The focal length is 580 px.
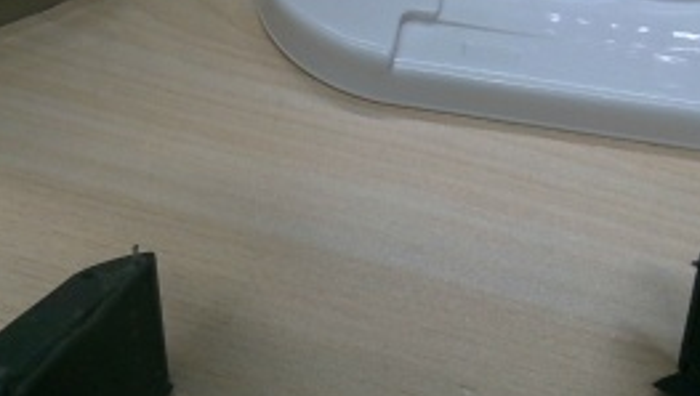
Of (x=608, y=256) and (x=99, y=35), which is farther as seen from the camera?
(x=99, y=35)

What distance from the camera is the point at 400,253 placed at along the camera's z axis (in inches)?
4.29

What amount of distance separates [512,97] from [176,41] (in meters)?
0.079

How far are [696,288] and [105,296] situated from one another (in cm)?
7.9

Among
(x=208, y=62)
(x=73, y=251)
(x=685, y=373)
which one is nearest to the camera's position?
(x=685, y=373)

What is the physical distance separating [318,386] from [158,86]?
0.078 metres

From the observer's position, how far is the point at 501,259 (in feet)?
0.353

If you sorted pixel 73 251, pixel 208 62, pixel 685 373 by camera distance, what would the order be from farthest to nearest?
pixel 208 62
pixel 73 251
pixel 685 373

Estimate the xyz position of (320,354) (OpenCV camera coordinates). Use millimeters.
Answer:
(-5, 27, 99)

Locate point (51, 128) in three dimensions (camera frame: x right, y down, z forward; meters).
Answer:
(-0.064, -0.015, 0.128)

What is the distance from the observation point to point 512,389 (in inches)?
3.73

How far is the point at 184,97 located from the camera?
0.131 meters

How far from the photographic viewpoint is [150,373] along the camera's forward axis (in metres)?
0.078

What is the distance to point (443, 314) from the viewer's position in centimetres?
10.2

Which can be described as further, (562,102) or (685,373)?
(562,102)

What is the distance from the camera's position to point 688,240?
0.108m

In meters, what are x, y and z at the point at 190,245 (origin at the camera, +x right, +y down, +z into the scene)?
(-0.030, 0.009, 0.112)

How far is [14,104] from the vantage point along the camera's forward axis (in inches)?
5.20

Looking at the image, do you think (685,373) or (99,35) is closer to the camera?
(685,373)

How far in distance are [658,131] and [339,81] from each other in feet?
0.220

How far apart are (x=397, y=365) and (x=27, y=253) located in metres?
0.074

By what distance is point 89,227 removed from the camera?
115 mm
